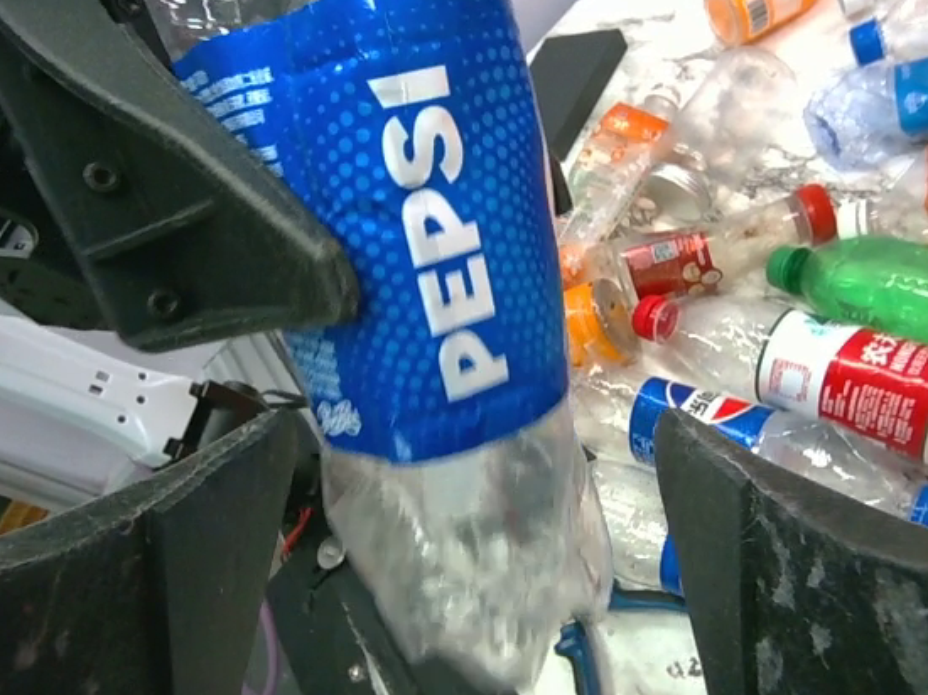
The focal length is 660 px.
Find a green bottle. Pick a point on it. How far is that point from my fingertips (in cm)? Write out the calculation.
Where the fingertips would meet: pixel (472, 424), depth ≈ 14.9 cm
Green bottle: pixel (925, 294), depth ≈ 35.2 cm
Forward = object depth - fingertip depth = 35.2 - 14.9 = 20.3 cm
Right of the fingertips ≈ 23.5 cm
Down from the fingertips ≈ -4.3 cm
Distance = √(forward² + right² + down²) = √(20.3² + 23.5² + (-4.3)²) = 31.4 cm
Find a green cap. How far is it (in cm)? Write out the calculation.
Pixel: (787, 263)
Edges: (781, 287), (792, 247)
Apparent size = √((792 - 781)² + (287 - 247)²) = 41 px
Actual size ≈ 2.8 cm
Depth = focal length · actual size / apparent size = 660 · 2.8 / 41 = 45.1 cm
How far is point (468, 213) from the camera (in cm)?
10.4
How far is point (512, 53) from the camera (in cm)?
10.8
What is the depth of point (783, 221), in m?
0.45
